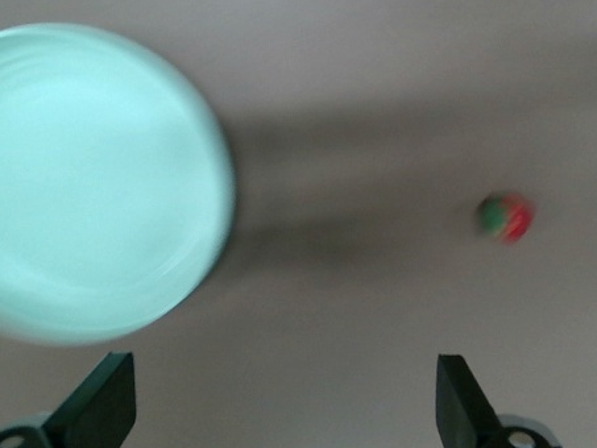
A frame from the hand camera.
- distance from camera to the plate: 0.333 m.
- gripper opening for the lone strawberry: 0.039 m.
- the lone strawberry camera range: 0.356 m.
